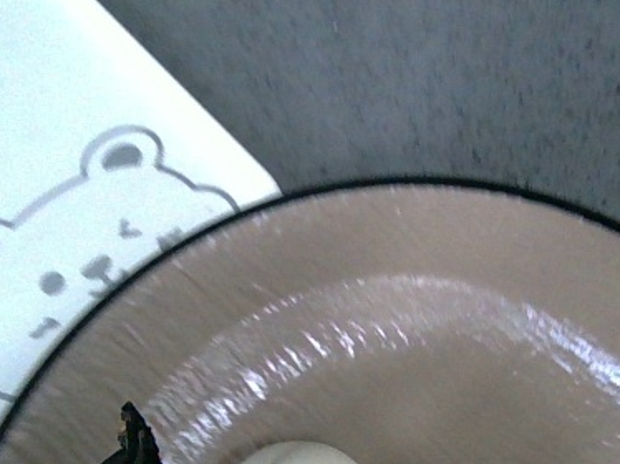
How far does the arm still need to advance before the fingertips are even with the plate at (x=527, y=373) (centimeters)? Around 7.5 centimeters forward.
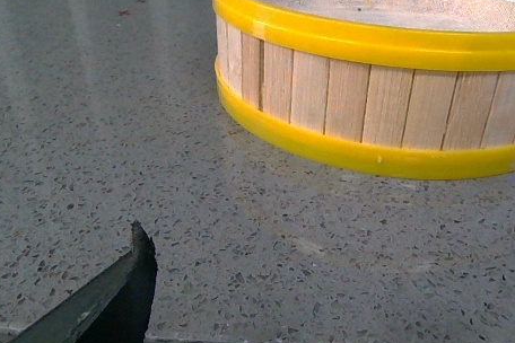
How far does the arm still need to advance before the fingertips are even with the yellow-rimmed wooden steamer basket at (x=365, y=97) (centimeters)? Around 10.6 centimeters forward.
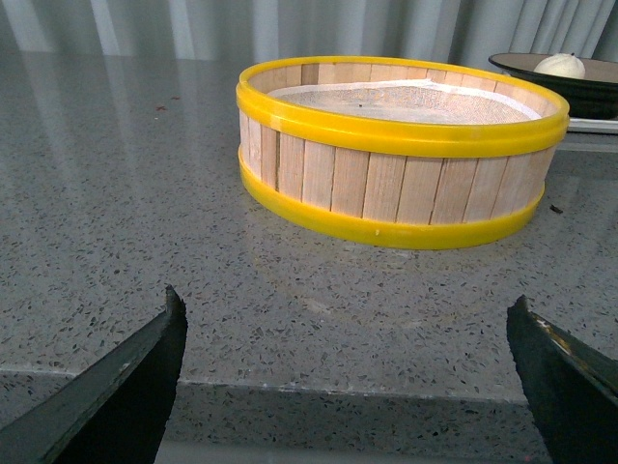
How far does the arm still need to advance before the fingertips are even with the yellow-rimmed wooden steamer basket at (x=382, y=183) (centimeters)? Around 10.6 centimeters forward.
